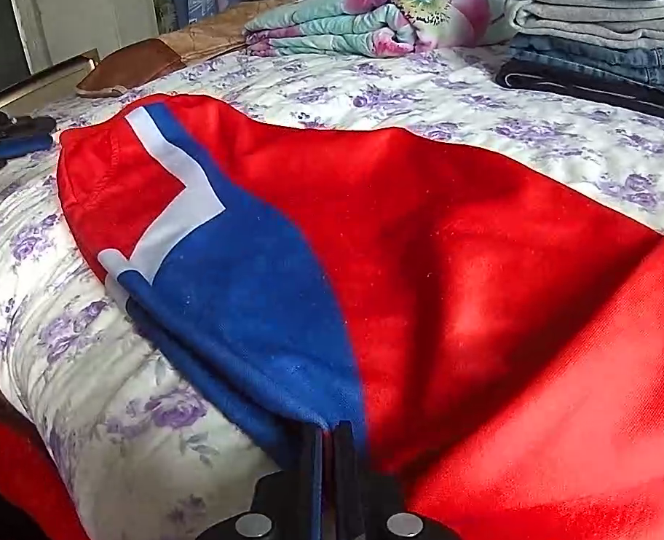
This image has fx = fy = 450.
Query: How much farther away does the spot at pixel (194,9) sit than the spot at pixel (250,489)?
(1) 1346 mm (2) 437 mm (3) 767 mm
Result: (1)
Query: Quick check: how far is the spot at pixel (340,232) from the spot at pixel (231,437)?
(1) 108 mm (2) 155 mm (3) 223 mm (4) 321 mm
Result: (1)
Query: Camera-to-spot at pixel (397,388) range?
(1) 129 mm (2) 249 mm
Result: (1)
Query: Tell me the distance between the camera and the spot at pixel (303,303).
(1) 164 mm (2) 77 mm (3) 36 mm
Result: (1)
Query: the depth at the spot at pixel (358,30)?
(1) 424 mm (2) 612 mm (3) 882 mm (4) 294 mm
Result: (2)
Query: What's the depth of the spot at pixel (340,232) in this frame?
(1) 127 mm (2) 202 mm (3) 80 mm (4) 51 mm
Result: (2)
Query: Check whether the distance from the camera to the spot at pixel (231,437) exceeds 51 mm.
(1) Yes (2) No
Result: (1)
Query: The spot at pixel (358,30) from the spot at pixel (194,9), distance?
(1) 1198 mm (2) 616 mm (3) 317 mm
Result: (1)
